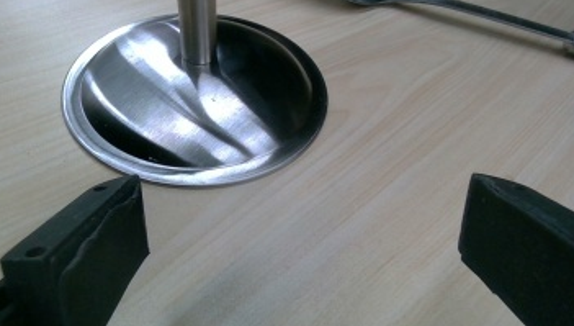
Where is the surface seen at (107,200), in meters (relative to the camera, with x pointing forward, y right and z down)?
(0.077, -0.040, 0.008)

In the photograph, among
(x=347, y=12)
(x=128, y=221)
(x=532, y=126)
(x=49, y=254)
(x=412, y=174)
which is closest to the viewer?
(x=49, y=254)

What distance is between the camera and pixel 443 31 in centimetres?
29.1

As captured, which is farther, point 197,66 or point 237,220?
point 197,66

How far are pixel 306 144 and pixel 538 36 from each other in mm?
254

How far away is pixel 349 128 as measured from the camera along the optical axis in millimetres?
204

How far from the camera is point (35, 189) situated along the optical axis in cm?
15.0

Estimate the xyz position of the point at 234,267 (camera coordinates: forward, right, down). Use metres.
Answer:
(0.143, -0.021, 0.043)

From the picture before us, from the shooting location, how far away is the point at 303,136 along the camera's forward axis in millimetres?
190

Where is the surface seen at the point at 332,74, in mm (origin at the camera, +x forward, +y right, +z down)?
(233, 29, -57)

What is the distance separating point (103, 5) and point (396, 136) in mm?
217

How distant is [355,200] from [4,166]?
16.4 centimetres

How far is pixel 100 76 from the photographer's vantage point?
19.2 cm

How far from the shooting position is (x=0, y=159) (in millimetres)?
156

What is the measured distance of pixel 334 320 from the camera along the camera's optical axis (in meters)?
0.136

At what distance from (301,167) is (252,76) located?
6.6cm

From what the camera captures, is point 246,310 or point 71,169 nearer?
point 246,310

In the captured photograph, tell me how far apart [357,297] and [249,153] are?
82 millimetres

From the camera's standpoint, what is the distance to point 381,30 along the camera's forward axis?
27.8cm

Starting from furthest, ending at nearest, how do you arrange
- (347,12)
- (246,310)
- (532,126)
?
(347,12)
(532,126)
(246,310)

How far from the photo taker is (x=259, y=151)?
0.585 ft

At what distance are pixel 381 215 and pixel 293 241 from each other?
46 mm

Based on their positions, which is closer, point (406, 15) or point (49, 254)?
point (49, 254)
